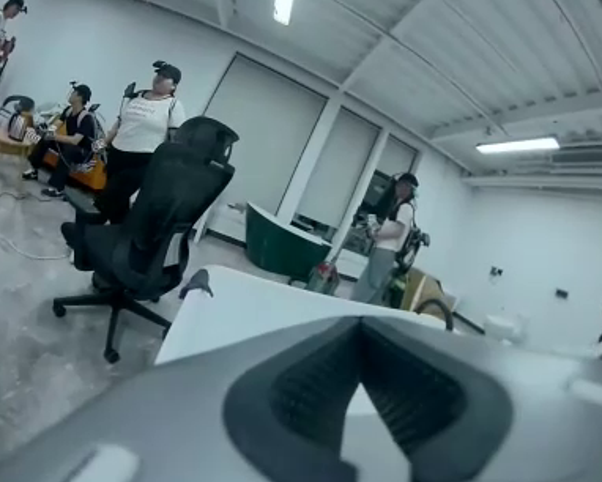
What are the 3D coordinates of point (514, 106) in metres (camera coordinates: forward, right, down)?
(1.676, 2.321, -1.435)

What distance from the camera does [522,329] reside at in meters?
2.23

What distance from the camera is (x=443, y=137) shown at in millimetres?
2881

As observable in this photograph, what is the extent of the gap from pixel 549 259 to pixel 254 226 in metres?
3.89

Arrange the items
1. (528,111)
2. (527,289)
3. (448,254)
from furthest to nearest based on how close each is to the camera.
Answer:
(448,254)
(527,289)
(528,111)

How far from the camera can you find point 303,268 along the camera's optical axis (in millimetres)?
2964

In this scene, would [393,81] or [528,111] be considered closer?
[528,111]

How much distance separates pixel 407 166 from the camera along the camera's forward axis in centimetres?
362.5

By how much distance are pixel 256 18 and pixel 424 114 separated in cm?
271.9

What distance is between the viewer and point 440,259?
3.99m

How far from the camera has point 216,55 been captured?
267.7cm

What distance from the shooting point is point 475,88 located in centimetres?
180.5

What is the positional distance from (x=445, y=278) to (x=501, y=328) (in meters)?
1.85

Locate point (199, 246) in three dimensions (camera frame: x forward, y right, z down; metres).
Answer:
(2.758, -1.172, 0.083)

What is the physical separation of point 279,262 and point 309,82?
2.53 metres

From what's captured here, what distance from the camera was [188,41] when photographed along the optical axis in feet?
8.35

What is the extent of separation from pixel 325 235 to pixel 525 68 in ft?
10.71

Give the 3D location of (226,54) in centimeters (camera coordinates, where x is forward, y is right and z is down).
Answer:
(269.1, -116.2, -250.1)

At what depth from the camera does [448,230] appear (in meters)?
3.89

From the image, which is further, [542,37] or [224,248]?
[224,248]

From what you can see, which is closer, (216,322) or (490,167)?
(216,322)

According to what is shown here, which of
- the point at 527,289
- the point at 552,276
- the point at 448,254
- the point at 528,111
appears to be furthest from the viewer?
the point at 448,254

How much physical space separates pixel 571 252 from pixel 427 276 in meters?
2.02
